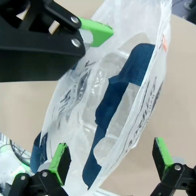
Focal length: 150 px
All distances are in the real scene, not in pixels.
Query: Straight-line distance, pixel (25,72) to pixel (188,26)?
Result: 46 cm
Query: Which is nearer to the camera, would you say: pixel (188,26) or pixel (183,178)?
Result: pixel (183,178)
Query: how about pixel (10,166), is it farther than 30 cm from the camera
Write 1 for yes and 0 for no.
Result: 1
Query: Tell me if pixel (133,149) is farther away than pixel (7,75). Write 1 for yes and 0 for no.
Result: 1
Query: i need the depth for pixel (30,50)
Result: 6 cm
